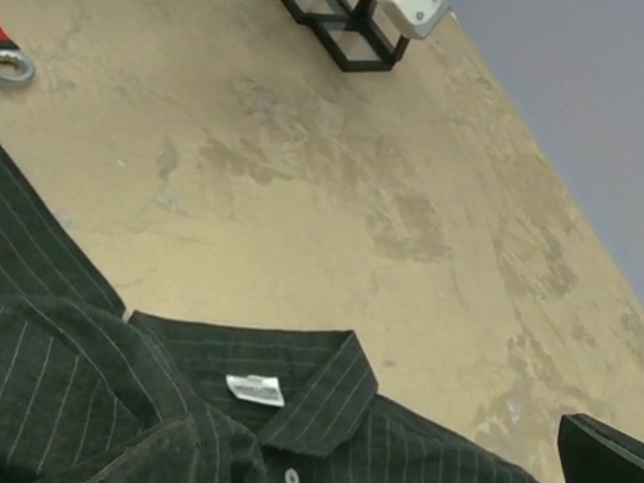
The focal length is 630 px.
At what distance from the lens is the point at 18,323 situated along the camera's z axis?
28.5cm

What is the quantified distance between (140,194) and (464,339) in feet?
0.863

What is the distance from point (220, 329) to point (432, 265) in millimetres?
201

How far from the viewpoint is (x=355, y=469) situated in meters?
0.380

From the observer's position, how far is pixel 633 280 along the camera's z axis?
0.634 metres

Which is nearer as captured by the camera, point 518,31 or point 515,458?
point 515,458

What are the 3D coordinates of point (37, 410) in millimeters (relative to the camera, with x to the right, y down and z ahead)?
(-116, 70, 267)

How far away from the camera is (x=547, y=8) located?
0.719m

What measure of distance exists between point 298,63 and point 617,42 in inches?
13.21

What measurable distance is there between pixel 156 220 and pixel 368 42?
359 millimetres

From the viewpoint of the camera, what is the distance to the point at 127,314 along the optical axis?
39.1 centimetres

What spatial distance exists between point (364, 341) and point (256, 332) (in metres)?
0.082

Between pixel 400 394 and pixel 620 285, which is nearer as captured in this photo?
pixel 400 394

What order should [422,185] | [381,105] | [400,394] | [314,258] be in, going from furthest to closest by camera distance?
[381,105]
[422,185]
[314,258]
[400,394]

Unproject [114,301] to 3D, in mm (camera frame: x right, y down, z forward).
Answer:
(-120, 36, 381)

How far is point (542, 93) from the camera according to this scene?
0.727 m

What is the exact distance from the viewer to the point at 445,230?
1.835 feet

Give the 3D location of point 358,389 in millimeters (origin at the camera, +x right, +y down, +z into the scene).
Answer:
(24, 95, 402)

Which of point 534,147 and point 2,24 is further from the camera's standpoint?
point 534,147

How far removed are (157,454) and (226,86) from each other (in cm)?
47.0

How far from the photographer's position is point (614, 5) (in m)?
0.645

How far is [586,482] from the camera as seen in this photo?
11.8cm

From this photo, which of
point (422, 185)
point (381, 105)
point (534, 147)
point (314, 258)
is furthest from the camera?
point (534, 147)
